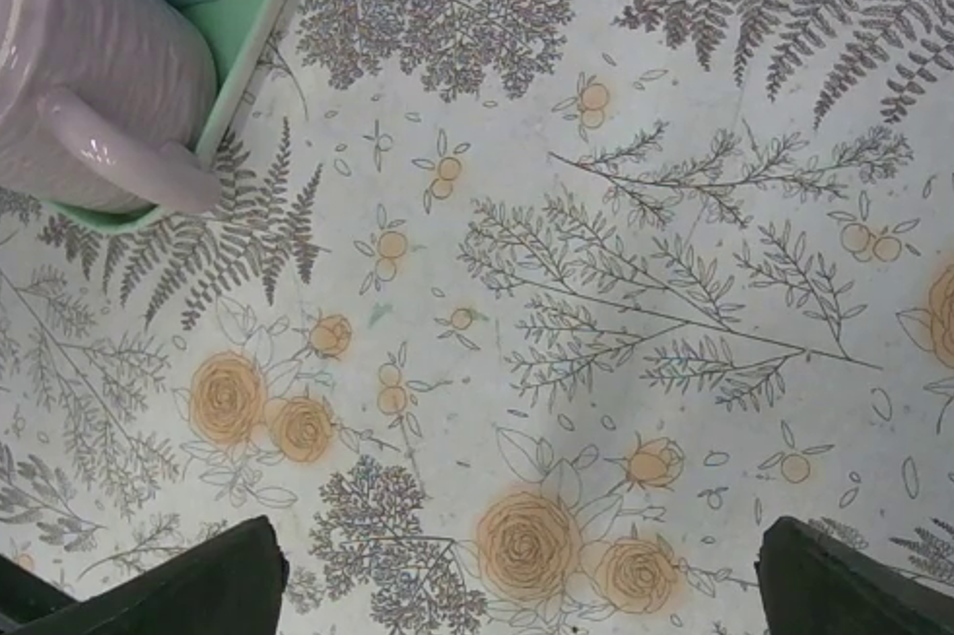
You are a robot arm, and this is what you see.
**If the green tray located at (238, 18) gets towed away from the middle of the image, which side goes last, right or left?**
Right.

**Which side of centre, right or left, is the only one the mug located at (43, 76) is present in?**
Left.

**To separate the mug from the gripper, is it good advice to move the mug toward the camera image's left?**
Yes.

